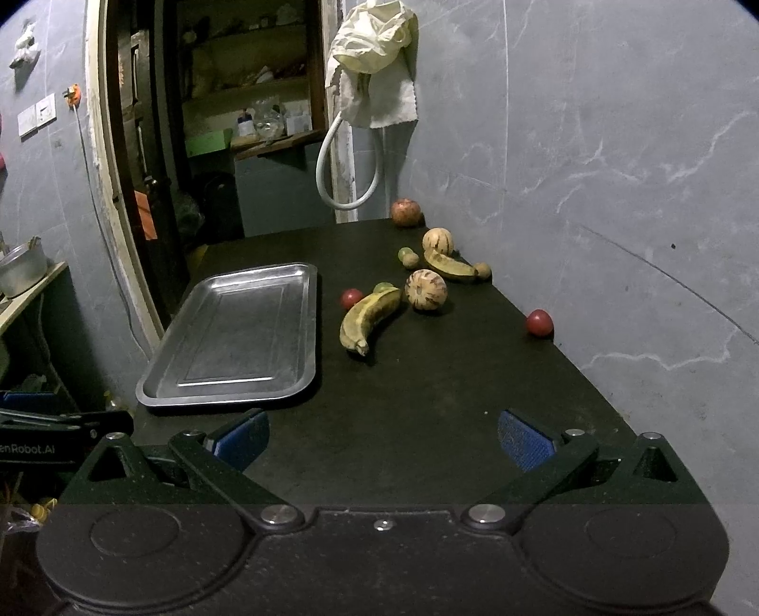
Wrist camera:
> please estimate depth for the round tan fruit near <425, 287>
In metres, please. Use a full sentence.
The camera sees the round tan fruit near <425, 287> at a depth of 0.43 metres.
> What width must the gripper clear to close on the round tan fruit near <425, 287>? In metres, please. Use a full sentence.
The physical width of the round tan fruit near <425, 287> comes out to 0.05 metres.
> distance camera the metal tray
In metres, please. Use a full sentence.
Along the camera's viewing axis, the metal tray is 0.42 metres out.
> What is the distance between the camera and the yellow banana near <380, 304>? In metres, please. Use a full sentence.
Along the camera's viewing axis, the yellow banana near <380, 304> is 0.42 metres out.
